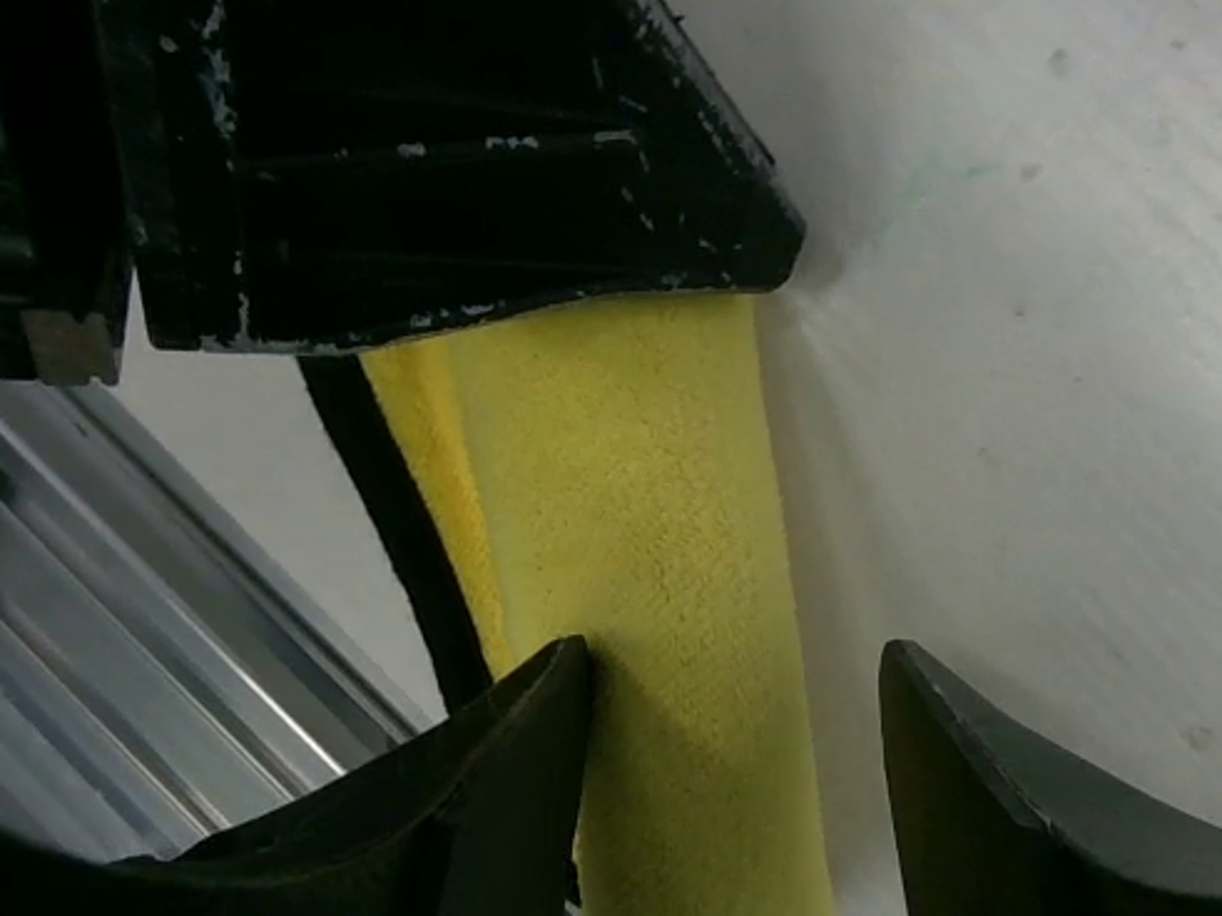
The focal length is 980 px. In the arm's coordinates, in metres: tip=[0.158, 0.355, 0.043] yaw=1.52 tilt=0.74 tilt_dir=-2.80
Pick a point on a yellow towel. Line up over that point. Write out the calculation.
Yellow towel: at (586, 444)
Going straight down, the gripper lands at: (732, 663)
Error right in the image ≈ -0.022 m
Error up in the image ≈ 0.033 m
Image right, in the arm's axes = (cos(yaw), sin(yaw)) = (cos(1.52), sin(1.52)) = (0.051, 0.999)
Image up, in the arm's axes = (-sin(yaw), cos(yaw)) = (-0.999, 0.051)
Move = error right * image right + error up * image up = -0.022 * (0.051, 0.999) + 0.033 * (-0.999, 0.051) = (-0.034, -0.020) m
New position = tip + move = (0.158, 0.355) + (-0.034, -0.020) = (0.124, 0.335) m
Length of the move = sqrt((-0.034)^2 + (-0.020)^2) = 0.039 m
Lined up already (within 0.02 m)? 0.039 >= 0.02, so no
